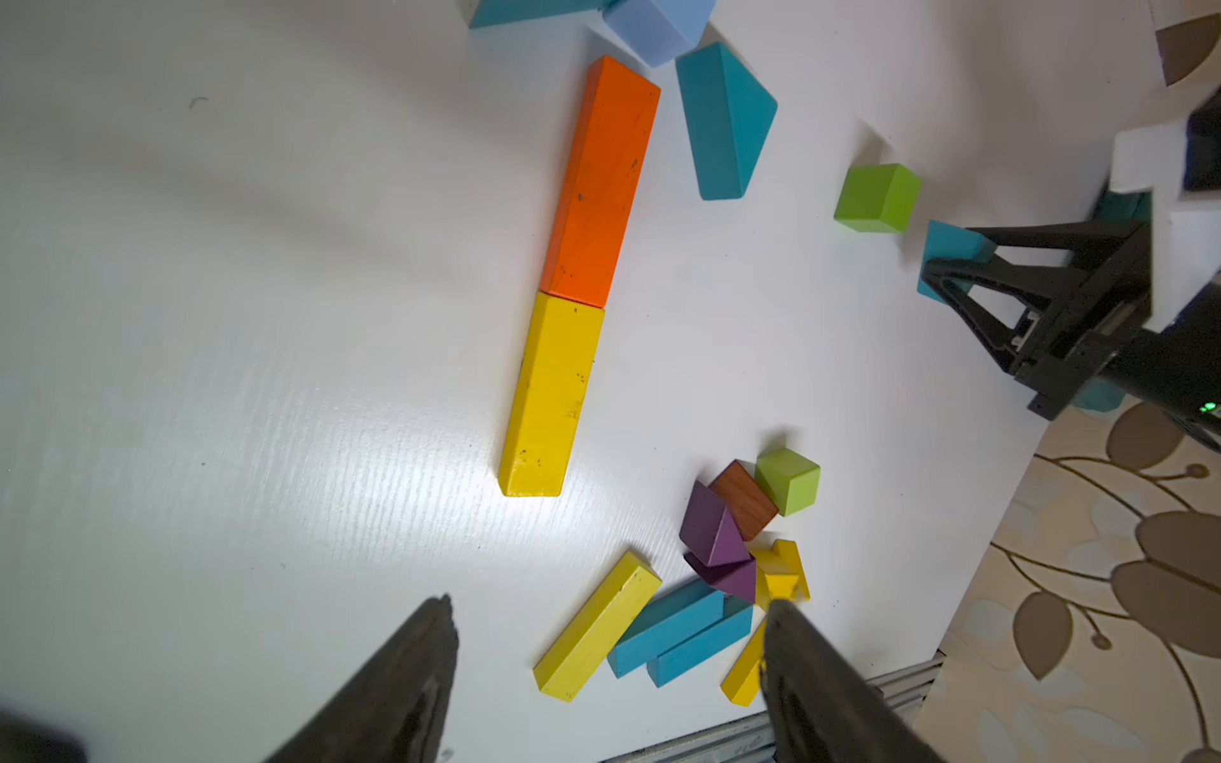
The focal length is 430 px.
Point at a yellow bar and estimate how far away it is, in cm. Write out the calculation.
Pixel: (566, 669)
Endpoints: (576, 614), (615, 644)
Apparent size = √((615 - 576)² + (644 - 614)²) = 49 px
Real size ≈ 3.1 cm
Depth = focal length × real size / apparent size = 430 × 3.1 / 49 = 27.2 cm
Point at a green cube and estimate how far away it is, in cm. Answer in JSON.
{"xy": [879, 194], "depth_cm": 24.6}
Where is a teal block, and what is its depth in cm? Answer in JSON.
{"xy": [727, 102], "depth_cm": 17.9}
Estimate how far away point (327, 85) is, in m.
0.140
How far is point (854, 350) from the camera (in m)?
0.318
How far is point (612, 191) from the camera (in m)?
0.181
